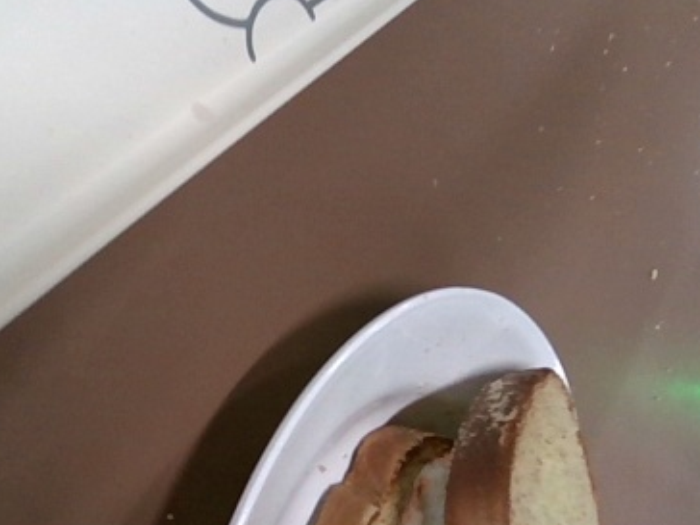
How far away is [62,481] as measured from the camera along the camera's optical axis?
159 mm

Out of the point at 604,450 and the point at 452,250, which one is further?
the point at 604,450

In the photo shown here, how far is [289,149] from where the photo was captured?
0.221 meters

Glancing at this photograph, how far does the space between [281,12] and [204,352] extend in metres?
0.097

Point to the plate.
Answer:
(285,495)

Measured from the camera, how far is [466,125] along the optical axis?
0.989 ft

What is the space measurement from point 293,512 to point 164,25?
13.7 cm

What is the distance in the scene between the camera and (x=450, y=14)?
29.1 centimetres

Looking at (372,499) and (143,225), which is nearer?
(143,225)

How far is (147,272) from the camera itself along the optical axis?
0.589 feet

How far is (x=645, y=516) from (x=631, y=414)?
82 millimetres

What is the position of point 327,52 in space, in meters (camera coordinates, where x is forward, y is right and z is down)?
(0.229, -0.007, -0.061)

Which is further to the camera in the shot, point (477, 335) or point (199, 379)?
point (477, 335)

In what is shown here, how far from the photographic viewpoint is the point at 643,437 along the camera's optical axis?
0.484 meters

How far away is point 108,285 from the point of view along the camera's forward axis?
171 millimetres

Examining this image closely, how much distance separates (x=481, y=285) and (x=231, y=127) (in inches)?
5.96

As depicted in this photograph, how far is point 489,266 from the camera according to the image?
12.51 inches

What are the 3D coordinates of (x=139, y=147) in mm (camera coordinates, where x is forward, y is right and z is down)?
(176, -50, -27)
